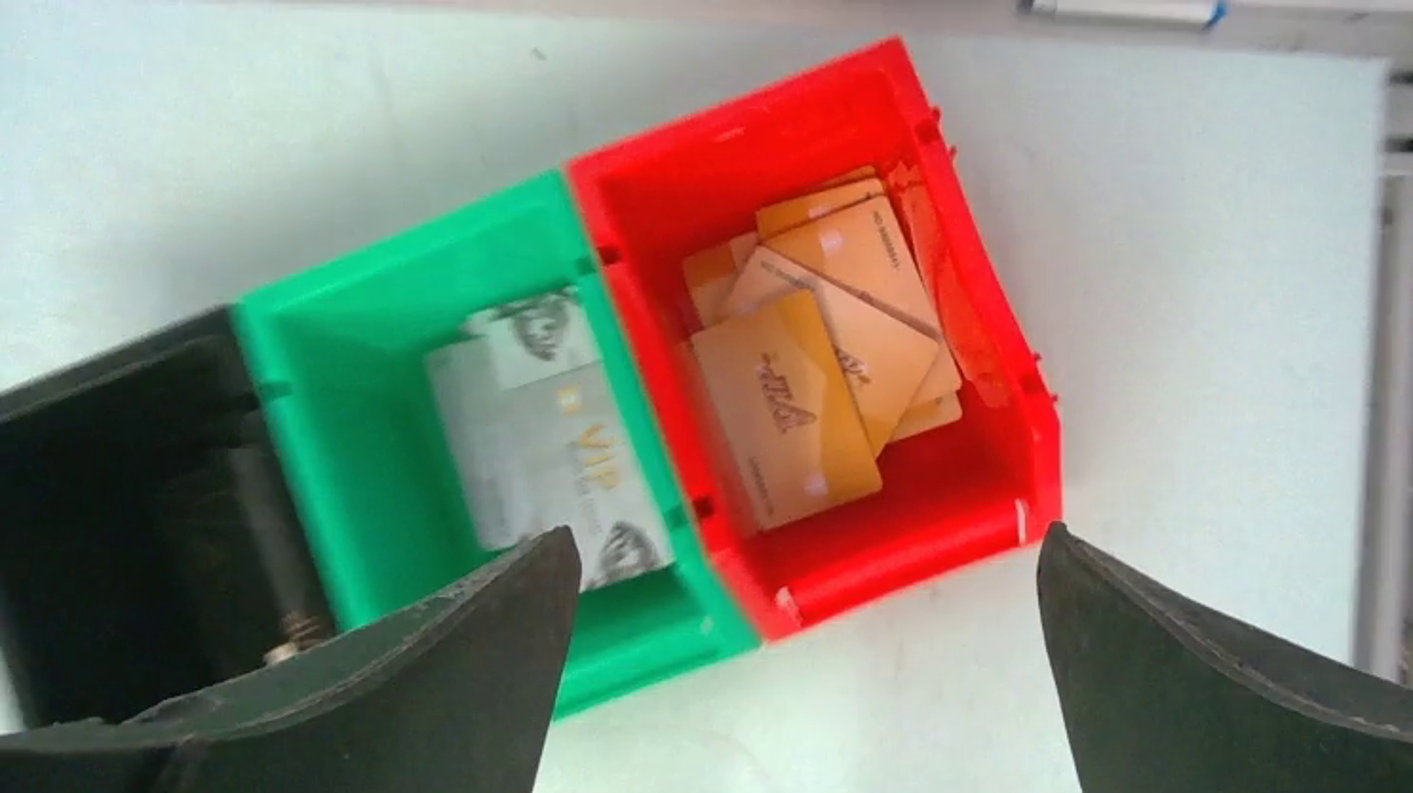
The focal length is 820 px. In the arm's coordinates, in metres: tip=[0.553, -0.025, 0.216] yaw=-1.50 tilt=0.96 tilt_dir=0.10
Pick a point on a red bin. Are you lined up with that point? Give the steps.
Red bin: pixel (674, 189)
Where the gripper would land if lowered straight down: (825, 530)
Gap right in the image ~ -0.054 m
Gap up in the image ~ 0.125 m
Image right, in the arm's axes = (cos(yaw), sin(yaw)) = (cos(-1.50), sin(-1.50)) = (0.071, -0.997)
Image up, in the arm's axes = (-sin(yaw), cos(yaw)) = (0.997, 0.071)
Move = gap right * image right + gap up * image up = -0.054 * (0.071, -0.997) + 0.125 * (0.997, 0.071) = (0.121, 0.063) m
Goal = tip + move = (0.553, -0.025) + (0.121, 0.063) = (0.674, 0.038) m
Length of the move = sqrt(0.121**2 + 0.063**2) = 0.136 m
Lined up (within 0.02 m)? 0.136 >= 0.02, so no
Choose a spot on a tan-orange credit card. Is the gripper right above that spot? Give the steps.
Tan-orange credit card: pixel (769, 366)
Where the gripper would land if lowered straight down: (825, 530)
Gap right in the image ~ -0.021 m
Gap up in the image ~ 0.065 m
Image right, in the arm's axes = (cos(yaw), sin(yaw)) = (cos(-1.50), sin(-1.50)) = (0.071, -0.997)
Image up, in the arm's axes = (-sin(yaw), cos(yaw)) = (0.997, 0.071)
Move = gap right * image right + gap up * image up = -0.021 * (0.071, -0.997) + 0.065 * (0.997, 0.071) = (0.063, 0.026) m
Goal = tip + move = (0.553, -0.025) + (0.063, 0.026) = (0.616, 0.001) m
Length of the move = sqrt(0.063**2 + 0.026**2) = 0.068 m
Lined up (within 0.02 m)? 0.068 >= 0.02, so no
